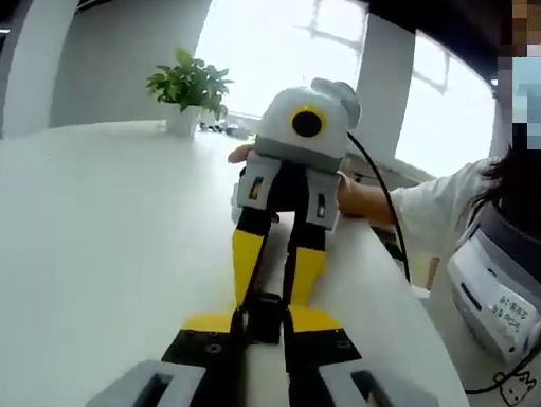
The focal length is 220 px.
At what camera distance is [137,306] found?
117 mm

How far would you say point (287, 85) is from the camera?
2105 millimetres

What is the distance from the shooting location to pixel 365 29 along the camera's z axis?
173.7cm

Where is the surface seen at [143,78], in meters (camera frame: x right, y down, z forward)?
(-1.403, -1.413, 1.940)

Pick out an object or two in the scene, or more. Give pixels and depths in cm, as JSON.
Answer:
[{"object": "potted plant", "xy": [188, 88], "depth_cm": 75.3}, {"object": "white table", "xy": [66, 224], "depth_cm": 15.7}]

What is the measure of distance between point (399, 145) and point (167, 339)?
8.715 ft

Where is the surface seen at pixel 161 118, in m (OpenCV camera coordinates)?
(-1.181, -0.941, 2.121)

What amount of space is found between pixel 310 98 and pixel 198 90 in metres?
0.771

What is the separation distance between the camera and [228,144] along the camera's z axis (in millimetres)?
847

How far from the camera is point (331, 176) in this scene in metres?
0.211

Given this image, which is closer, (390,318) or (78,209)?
(390,318)

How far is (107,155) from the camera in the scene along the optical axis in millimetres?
394

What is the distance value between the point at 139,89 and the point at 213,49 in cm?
95.2

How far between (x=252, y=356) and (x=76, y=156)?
1.668 ft

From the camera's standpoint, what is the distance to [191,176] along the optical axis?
386 millimetres

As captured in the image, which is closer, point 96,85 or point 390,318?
point 390,318

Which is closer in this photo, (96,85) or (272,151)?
(272,151)

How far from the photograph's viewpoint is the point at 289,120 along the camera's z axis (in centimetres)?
17.0
